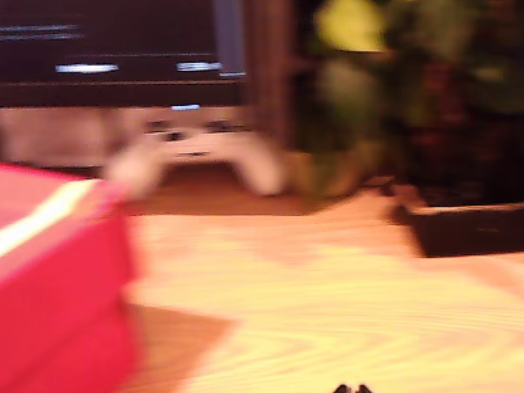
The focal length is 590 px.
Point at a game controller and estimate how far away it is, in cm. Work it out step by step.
Pixel: (139, 168)
Edges: (110, 161), (277, 156)
Apparent size = √((277 - 110)² + (161 - 156)²) = 167 px
Real size ≈ 15.4 cm
Distance = focal length · real size / apparent size = 590 · 15.4 / 167 = 54.4 cm
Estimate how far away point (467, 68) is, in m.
0.400
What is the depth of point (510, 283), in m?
0.422
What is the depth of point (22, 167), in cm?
60.2
